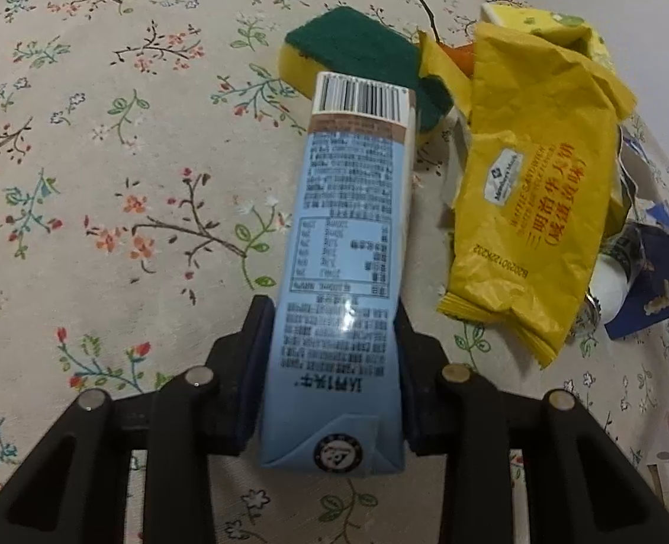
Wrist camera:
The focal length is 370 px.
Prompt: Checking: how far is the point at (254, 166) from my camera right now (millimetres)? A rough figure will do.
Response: Around 151 mm.

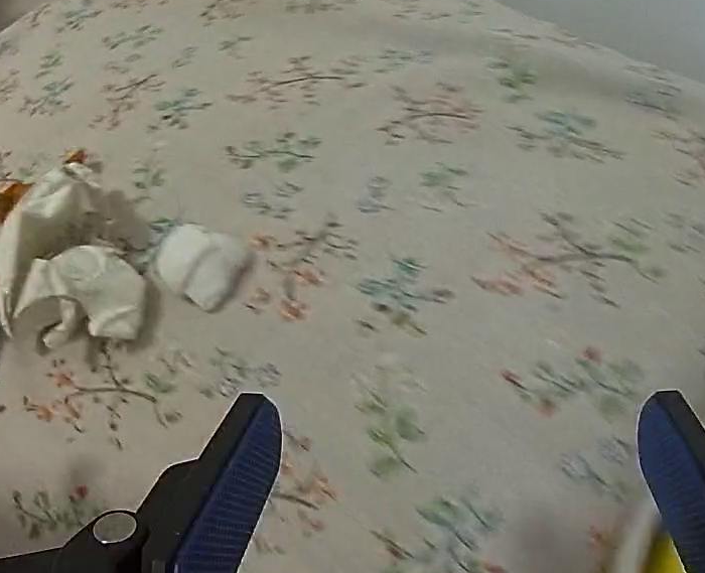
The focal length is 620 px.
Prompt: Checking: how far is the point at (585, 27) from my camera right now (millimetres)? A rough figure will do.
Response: Around 520 mm.

